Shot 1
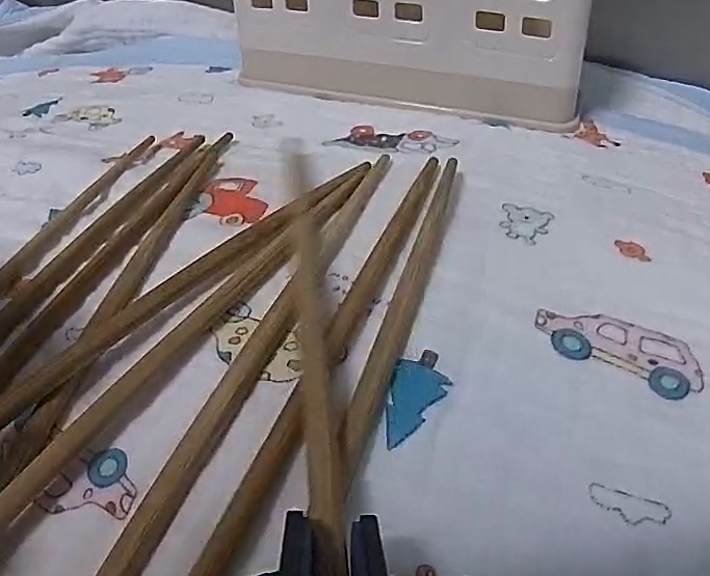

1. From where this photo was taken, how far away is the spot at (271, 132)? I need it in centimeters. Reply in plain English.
The camera depth at the spot at (271, 132) is 30.2 centimetres.
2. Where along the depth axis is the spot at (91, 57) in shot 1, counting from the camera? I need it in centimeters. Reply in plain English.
The spot at (91, 57) in shot 1 appears at a camera distance of 42.5 centimetres.
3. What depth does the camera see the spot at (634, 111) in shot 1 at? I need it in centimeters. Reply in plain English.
The spot at (634, 111) in shot 1 appears at a camera distance of 33.1 centimetres.
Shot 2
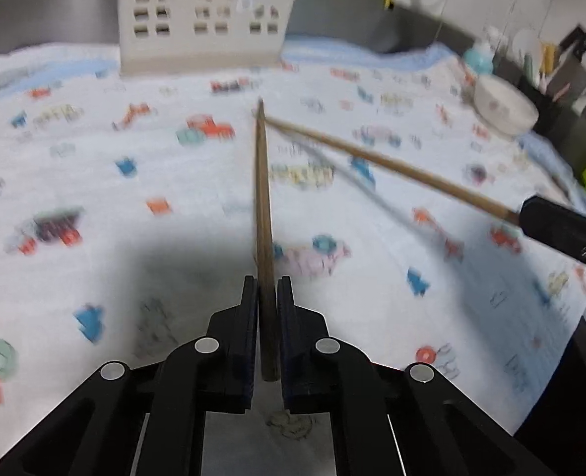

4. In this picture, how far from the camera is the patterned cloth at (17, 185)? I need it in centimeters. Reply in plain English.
The patterned cloth at (17, 185) appears at a camera distance of 14.3 centimetres.
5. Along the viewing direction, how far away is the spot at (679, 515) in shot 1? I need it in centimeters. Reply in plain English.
From where the picture was taken, the spot at (679, 515) in shot 1 is about 13.8 centimetres away.
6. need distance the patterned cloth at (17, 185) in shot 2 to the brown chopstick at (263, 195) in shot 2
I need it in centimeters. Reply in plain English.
Measured in 3D, the distance from the patterned cloth at (17, 185) in shot 2 to the brown chopstick at (263, 195) in shot 2 is 17.4 centimetres.
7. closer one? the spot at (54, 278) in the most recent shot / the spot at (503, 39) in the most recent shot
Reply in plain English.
Between the spot at (54, 278) in the most recent shot and the spot at (503, 39) in the most recent shot, the one that comes first in depth is the spot at (54, 278) in the most recent shot.
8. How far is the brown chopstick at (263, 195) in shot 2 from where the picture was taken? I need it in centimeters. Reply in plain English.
The camera is separated from the brown chopstick at (263, 195) in shot 2 by 18.0 centimetres.
